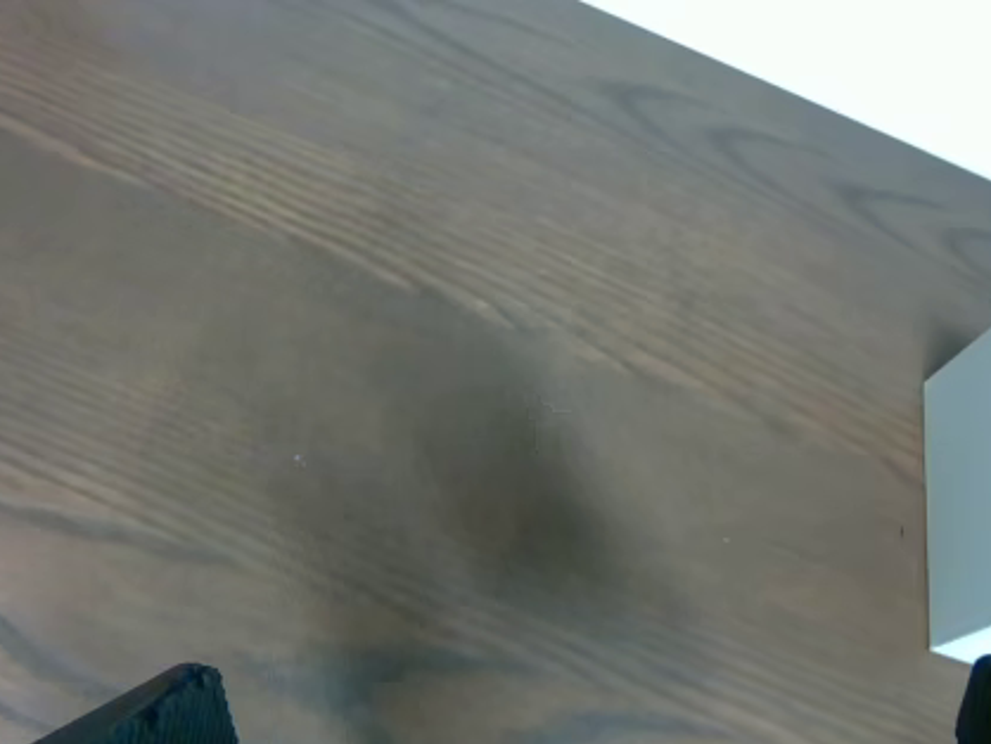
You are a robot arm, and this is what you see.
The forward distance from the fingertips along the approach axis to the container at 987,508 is 279 mm.
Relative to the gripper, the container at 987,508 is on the right.
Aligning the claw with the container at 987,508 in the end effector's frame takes 219 mm to the right and 147 mm down.
